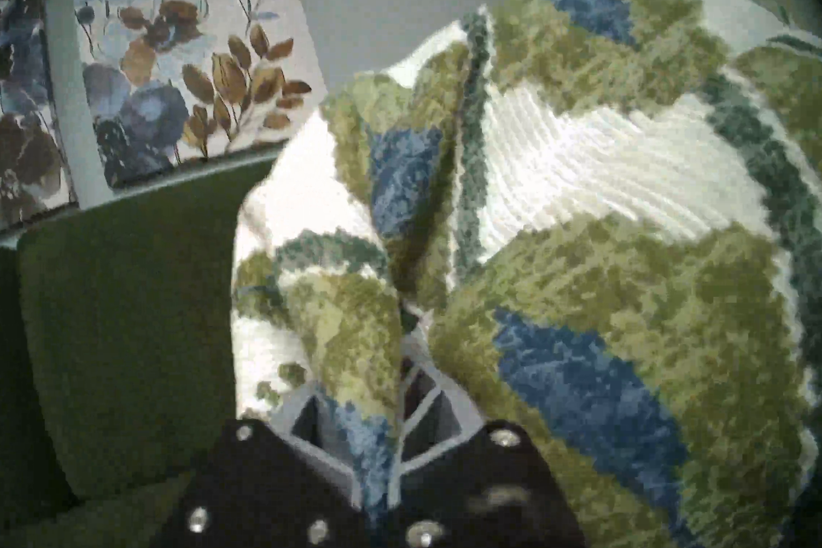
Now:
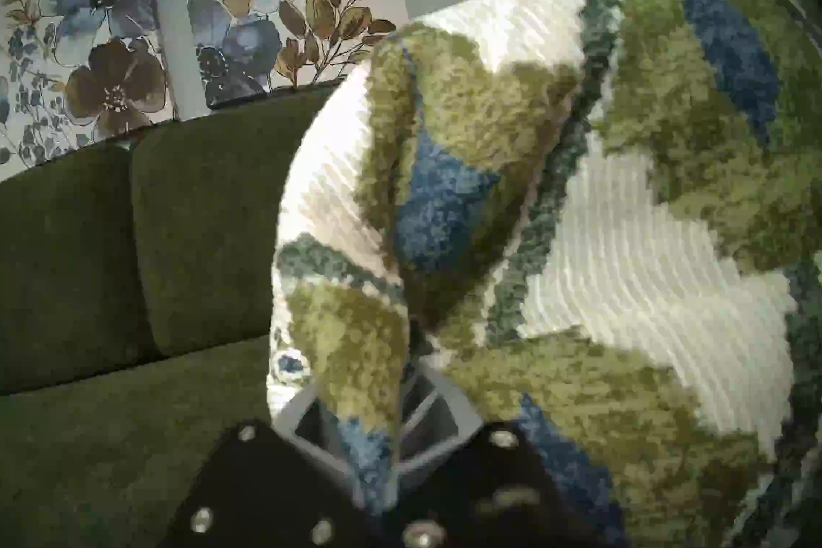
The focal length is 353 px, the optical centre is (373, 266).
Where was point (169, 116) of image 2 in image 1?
[65, 200]
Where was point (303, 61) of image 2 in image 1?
[213, 129]
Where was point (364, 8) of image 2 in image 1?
[276, 69]
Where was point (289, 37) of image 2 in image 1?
[196, 104]
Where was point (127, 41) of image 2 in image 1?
[18, 118]
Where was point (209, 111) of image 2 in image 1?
[110, 191]
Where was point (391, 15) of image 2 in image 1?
[305, 75]
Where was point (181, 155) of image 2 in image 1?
[72, 257]
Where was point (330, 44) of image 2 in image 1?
[242, 110]
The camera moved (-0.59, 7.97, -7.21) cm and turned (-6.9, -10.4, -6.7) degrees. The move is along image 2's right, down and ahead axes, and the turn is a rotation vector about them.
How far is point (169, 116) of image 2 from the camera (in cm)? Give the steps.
In image 1: (65, 200)
Lens distortion: too large to triangulate
Estimated depth: about 90.9 cm
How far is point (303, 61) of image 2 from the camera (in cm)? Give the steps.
In image 1: (213, 129)
Lens distortion: too large to triangulate
Estimated depth: about 94.0 cm
